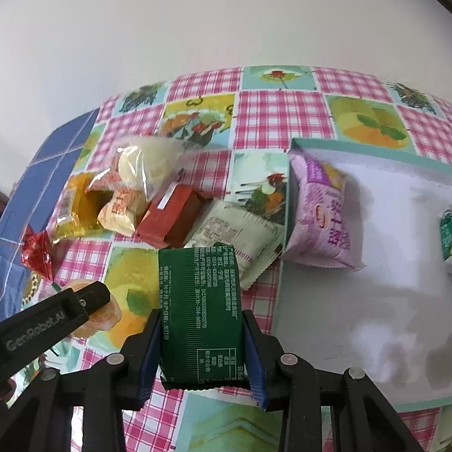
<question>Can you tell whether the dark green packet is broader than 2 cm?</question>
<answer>Yes.</answer>
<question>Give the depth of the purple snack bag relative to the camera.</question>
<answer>The scene depth at the purple snack bag is 14.2 cm.</answer>
